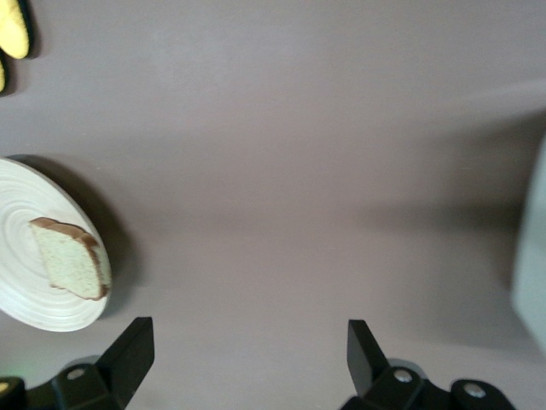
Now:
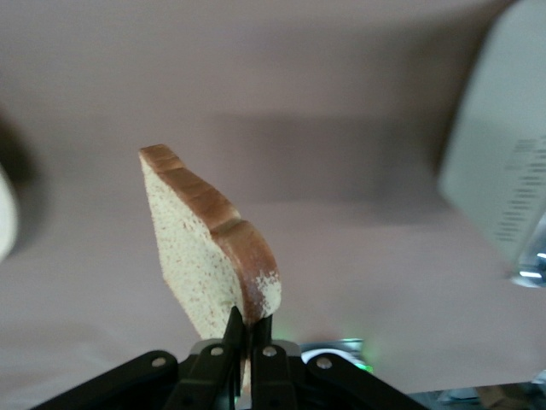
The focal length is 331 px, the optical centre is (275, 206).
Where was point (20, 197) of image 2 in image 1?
[118, 272]
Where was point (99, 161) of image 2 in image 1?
[172, 249]
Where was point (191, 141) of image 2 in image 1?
[243, 238]
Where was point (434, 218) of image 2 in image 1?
[519, 346]
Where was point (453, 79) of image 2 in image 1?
[510, 188]
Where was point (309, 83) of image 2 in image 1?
[346, 192]
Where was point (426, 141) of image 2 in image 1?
[487, 253]
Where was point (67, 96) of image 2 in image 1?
[154, 199]
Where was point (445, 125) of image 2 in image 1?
[510, 237]
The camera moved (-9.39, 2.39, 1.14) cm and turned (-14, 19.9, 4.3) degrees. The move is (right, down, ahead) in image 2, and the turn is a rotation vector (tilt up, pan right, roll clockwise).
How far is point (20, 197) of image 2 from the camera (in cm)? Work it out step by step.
Match in image 1: (118, 272)
Lens distortion: small
With the camera's turn undone = (118, 272) rotated by (14, -19.9, -4.3) degrees = (-47, 216)
Parallax in x = -47 − 20 = -67 px
Pixels from centre = -47 − 275 = -322 px
Depth = (focal length × move right − pixels from centre × move ahead) / parallax = (331 × (-9.39) − (-322) × 1.14) / (-67) = (-3108.09 − (-367.08)) / (-67) = -2741.01 / (-67) = 40.9 cm
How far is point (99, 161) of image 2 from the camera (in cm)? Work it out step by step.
Match in image 1: (172, 249)
Lens distortion: small
With the camera's turn undone = (172, 249) rotated by (14, -19.9, -4.3) degrees = (26, 181)
Parallax in x = 26 − 99 = -73 px
Pixels from centre = 26 − 275 = -249 px
Depth = (focal length × move right − pixels from centre × move ahead) / parallax = (331 × (-9.39) − (-249) × 1.14) / (-73) = (-3108.09 − (-283.86)) / (-73) = -2824.23 / (-73) = 38.7 cm
